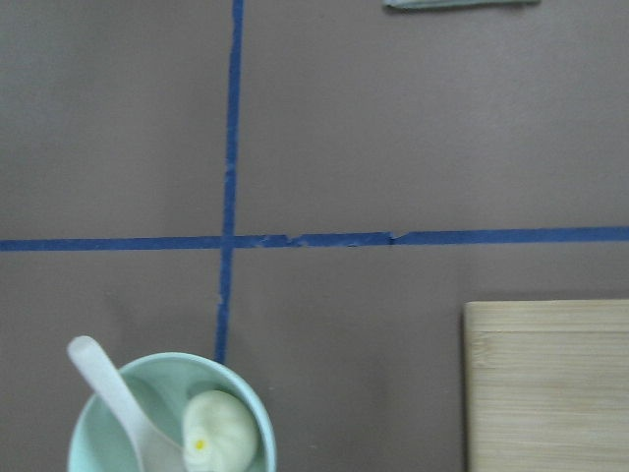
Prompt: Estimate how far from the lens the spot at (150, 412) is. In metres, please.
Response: Maybe 0.328 m.

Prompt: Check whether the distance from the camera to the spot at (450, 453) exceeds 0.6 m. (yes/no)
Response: no

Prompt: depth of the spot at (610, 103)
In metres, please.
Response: The depth is 0.326 m.

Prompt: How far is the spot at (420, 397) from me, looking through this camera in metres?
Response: Depth: 0.314 m.

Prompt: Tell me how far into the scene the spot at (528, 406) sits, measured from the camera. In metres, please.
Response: Roughly 0.287 m.

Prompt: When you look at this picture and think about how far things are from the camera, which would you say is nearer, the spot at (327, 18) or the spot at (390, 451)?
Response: The spot at (390, 451) is in front.

